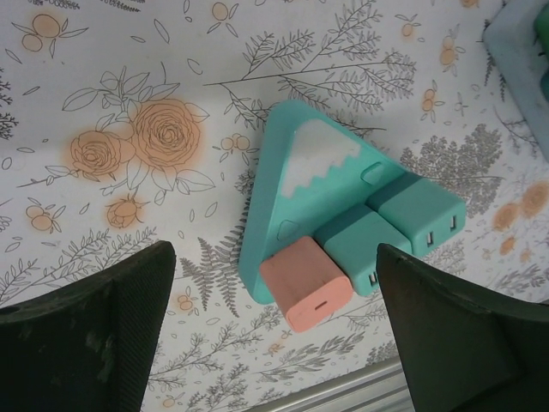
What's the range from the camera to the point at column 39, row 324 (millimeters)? Approximately 66 mm.
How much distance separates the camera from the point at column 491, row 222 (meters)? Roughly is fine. Its depth is about 0.33 m.
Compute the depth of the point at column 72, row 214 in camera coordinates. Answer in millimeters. About 203 mm from the camera.
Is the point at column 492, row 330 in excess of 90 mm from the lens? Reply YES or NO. NO.
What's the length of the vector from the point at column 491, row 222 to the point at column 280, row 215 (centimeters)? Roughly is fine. Around 25 cm.
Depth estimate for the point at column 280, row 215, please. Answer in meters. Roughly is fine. 0.20 m from the camera.
